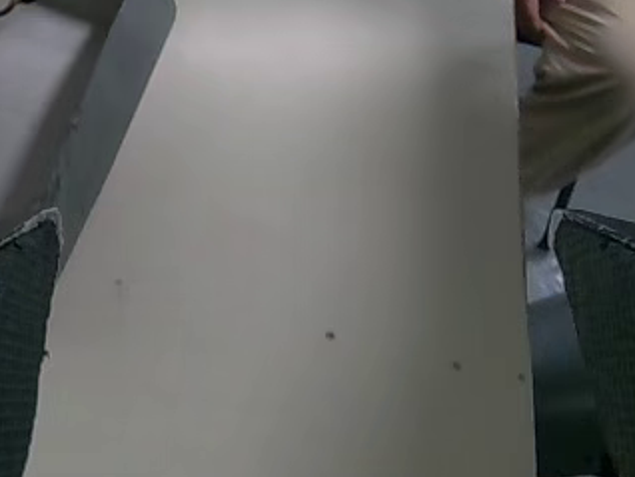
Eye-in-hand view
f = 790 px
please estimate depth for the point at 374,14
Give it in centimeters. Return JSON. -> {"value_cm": 36.0}
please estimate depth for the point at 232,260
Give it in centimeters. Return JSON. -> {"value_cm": 24.1}
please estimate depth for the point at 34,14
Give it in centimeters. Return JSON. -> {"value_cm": 30.3}
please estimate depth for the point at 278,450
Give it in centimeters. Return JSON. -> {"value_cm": 20.2}
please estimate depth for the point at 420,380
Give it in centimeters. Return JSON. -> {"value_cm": 22.7}
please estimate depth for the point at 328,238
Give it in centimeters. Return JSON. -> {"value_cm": 25.7}
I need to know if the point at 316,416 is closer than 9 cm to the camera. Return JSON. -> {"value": false}
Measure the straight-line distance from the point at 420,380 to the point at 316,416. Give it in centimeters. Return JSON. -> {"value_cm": 3.3}
